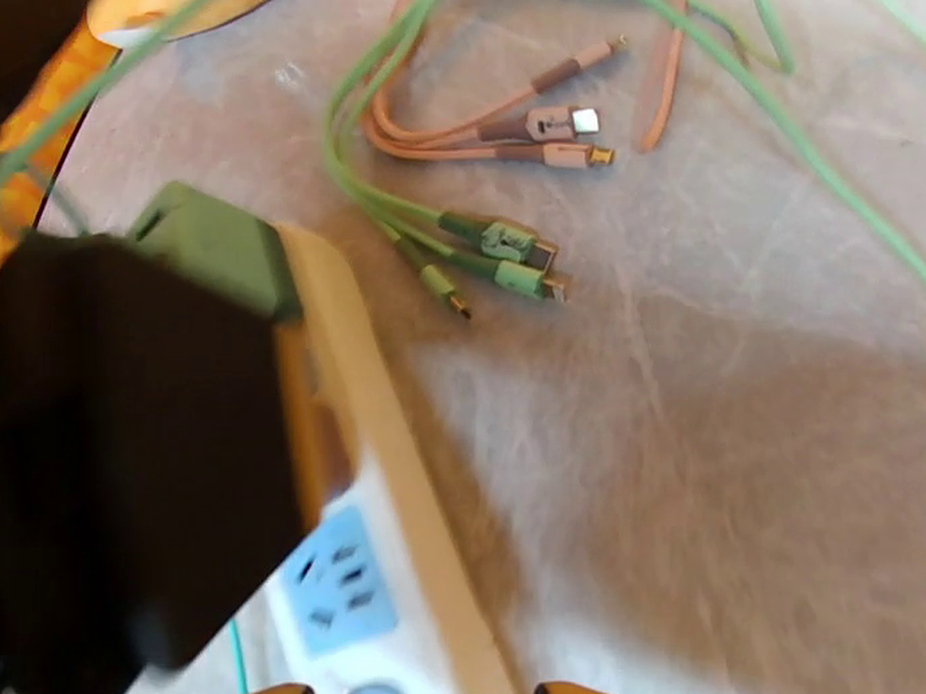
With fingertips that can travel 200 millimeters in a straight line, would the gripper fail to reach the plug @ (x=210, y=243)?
No.

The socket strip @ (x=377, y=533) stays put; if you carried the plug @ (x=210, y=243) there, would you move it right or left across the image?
Right.

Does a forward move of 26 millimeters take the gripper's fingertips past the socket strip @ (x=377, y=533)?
No.

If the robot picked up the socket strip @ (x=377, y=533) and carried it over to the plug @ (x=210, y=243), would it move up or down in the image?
Up.

